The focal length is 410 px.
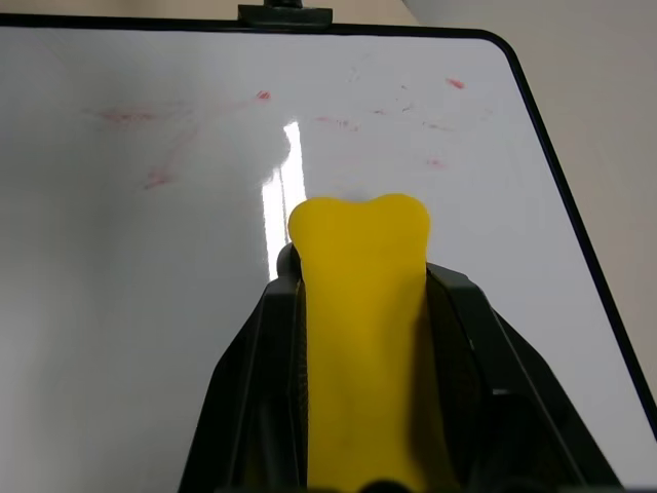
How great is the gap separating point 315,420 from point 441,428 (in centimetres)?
2.5

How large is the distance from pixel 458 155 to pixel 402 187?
0.90 inches

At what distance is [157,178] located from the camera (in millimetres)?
110

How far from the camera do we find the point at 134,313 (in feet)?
0.312

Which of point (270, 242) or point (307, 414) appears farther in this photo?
point (270, 242)

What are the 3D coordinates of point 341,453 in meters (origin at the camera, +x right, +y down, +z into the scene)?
(0.003, 0.039, 0.076)

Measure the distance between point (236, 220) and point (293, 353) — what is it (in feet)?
0.174

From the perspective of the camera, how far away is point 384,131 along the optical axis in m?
0.127

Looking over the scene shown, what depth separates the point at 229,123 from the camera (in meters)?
0.120

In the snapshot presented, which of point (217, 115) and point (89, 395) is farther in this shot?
point (217, 115)

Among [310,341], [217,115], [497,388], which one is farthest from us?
[217,115]

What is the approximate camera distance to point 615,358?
0.353ft

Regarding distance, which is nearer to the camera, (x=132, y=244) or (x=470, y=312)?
(x=470, y=312)

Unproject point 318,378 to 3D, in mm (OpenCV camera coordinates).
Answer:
(-1, 27, 82)

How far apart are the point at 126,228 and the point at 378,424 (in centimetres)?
7.7

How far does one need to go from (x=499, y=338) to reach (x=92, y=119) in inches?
4.60

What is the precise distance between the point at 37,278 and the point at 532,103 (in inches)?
6.23

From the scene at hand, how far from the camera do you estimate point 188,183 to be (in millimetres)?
111

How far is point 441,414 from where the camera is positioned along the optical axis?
3.14 inches

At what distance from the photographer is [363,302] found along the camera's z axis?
0.294 ft

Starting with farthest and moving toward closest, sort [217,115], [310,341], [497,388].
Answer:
[217,115] → [310,341] → [497,388]

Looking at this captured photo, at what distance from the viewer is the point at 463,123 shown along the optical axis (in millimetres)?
132

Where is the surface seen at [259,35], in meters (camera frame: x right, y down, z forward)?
(-0.021, -0.069, 0.132)
